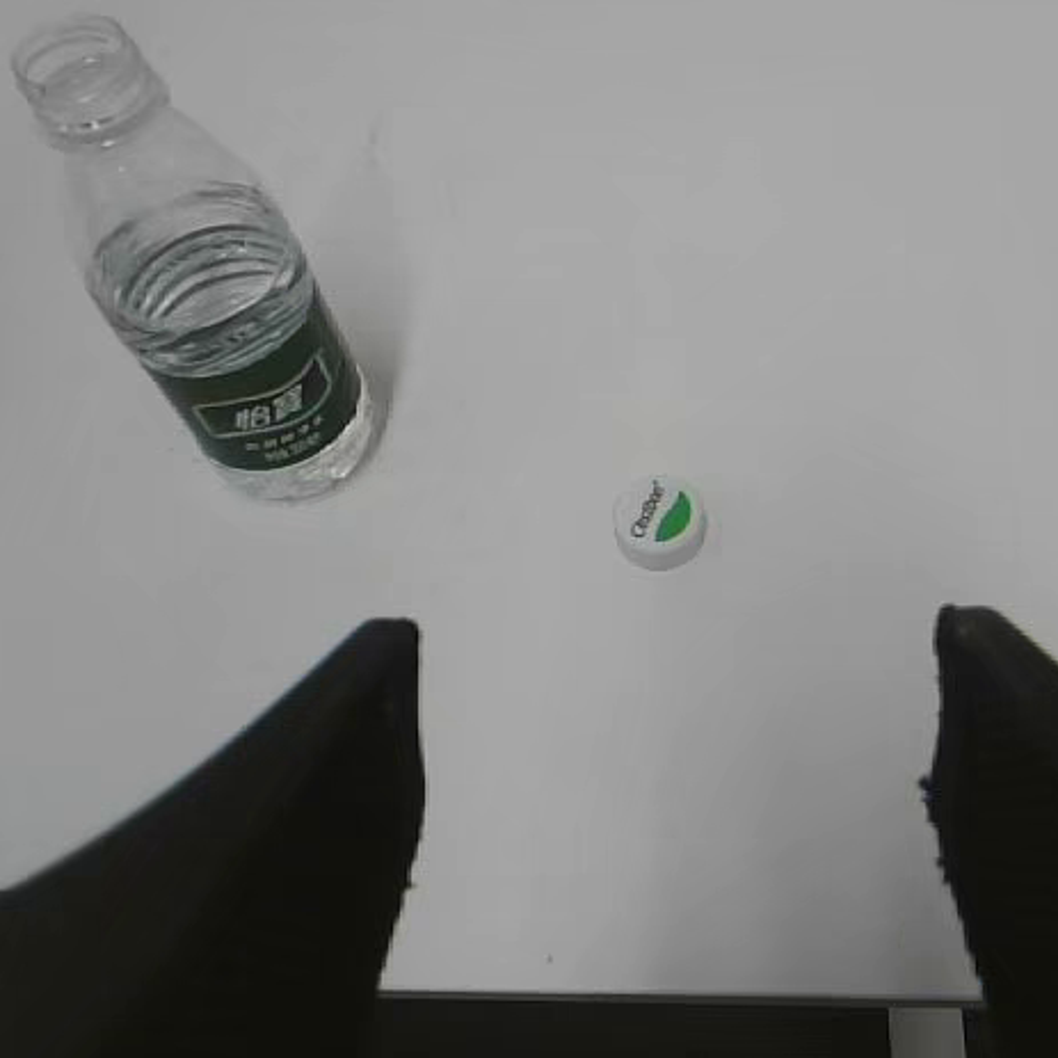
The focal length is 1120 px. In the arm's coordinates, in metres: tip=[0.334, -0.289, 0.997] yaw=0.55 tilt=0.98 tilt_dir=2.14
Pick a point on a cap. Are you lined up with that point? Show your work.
Cap: at (663, 524)
Spot straight below the gripper: (685, 986)
Error right in the image ~ -0.005 m
Error up in the image ~ 0.138 m
Image right, in the arm's axes = (cos(yaw), sin(yaw)) = (cos(0.55), sin(0.55)) = (0.853, 0.523)
Image up, in the arm's axes = (-sin(yaw), cos(yaw)) = (-0.523, 0.853)
Move = error right * image right + error up * image up = -0.005 * (0.853, 0.523) + 0.138 * (-0.523, 0.853) = (-0.076, 0.115) m
Goal = tip + move = (0.334, -0.289) + (-0.076, 0.115) = (0.258, -0.174) m
Length of the move = sqrt((-0.076)**2 + 0.115**2) = 0.138 m
Lined up (within 0.02 m)? 0.138 >= 0.02, so no
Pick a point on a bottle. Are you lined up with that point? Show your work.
Bottle: at (213, 305)
Spot straight below the gripper: (685, 986)
Error right in the image ~ -0.130 m
Error up in the image ~ 0.168 m
Image right, in the arm's axes = (cos(yaw), sin(yaw)) = (cos(0.55), sin(0.55)) = (0.853, 0.523)
Image up, in the arm's axes = (-sin(yaw), cos(yaw)) = (-0.523, 0.853)
Move = error right * image right + error up * image up = -0.130 * (0.853, 0.523) + 0.168 * (-0.523, 0.853) = (-0.199, 0.075) m
Goal = tip + move = (0.334, -0.289) + (-0.199, 0.075) = (0.135, -0.214) m
Length of the move = sqrt((-0.199)**2 + 0.075**2) = 0.213 m
Lined up (within 0.02 m)? 0.213 >= 0.02, so no
